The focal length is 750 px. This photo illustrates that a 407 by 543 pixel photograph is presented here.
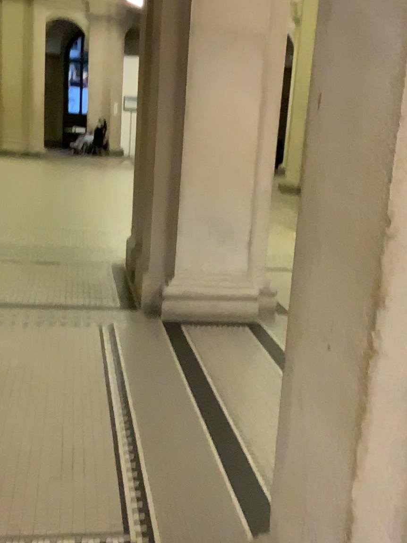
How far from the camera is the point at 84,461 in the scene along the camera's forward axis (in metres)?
3.07

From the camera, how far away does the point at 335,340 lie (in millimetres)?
1598

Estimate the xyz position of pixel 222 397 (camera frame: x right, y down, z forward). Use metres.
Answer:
(0.10, 0.66, 3.93)

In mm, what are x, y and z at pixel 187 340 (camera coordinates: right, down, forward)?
(-107, 450, 4874)

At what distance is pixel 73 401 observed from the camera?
146 inches

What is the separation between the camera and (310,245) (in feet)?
5.78

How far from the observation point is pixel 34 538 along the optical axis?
2464 millimetres

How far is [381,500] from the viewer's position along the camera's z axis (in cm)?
149

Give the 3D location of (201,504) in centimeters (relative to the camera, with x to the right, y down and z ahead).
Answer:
(-1, 87, 279)

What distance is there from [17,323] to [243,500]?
2545mm

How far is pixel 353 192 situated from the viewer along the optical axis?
59.9 inches

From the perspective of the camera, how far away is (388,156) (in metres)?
1.35

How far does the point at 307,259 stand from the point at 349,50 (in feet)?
1.59

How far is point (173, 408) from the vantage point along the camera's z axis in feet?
12.2
